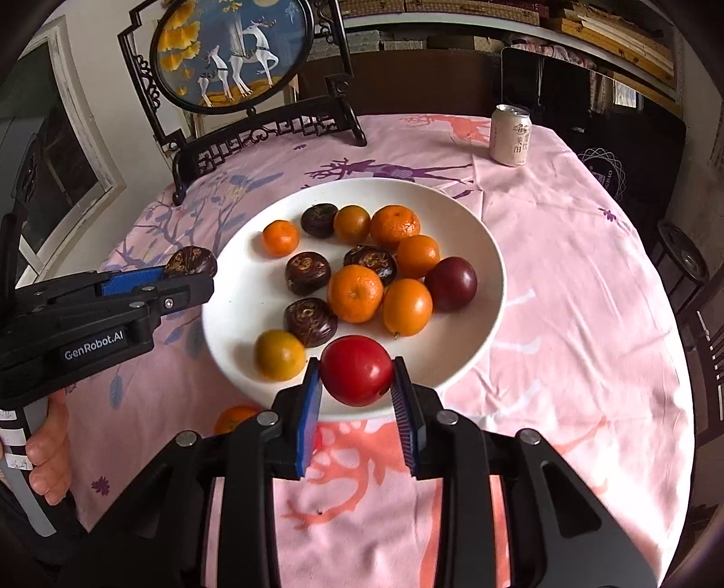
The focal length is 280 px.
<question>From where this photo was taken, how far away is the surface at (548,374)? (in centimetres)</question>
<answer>16.5 cm</answer>
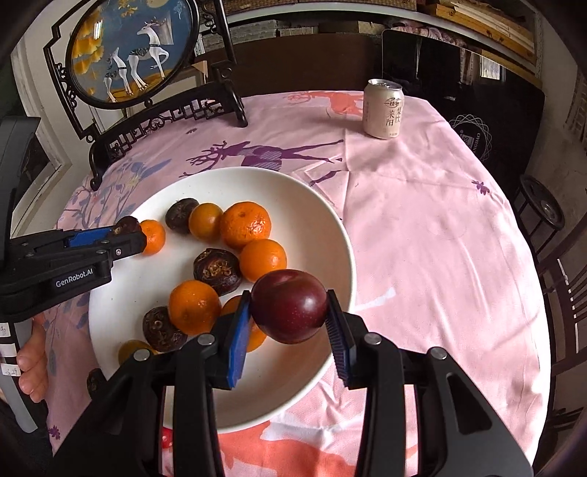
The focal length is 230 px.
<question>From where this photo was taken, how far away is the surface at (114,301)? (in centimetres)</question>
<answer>17.4 cm</answer>
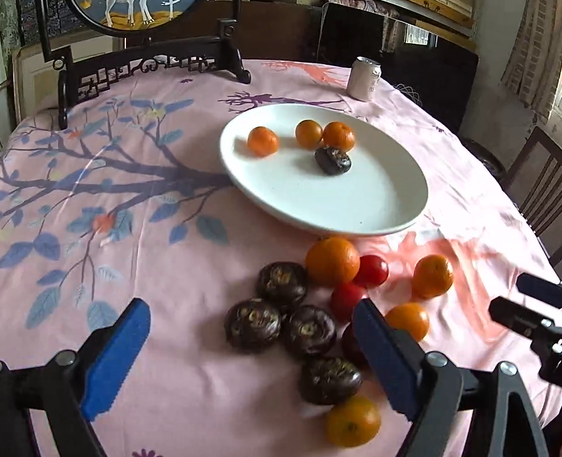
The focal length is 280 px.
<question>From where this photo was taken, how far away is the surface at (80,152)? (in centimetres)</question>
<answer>31.2 cm</answer>
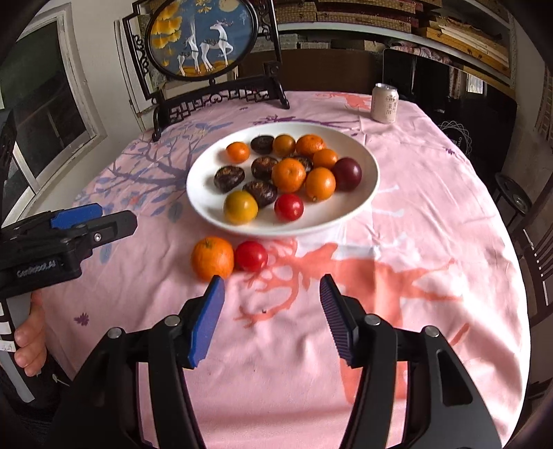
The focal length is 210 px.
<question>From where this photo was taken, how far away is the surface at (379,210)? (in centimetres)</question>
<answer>23.5 cm</answer>
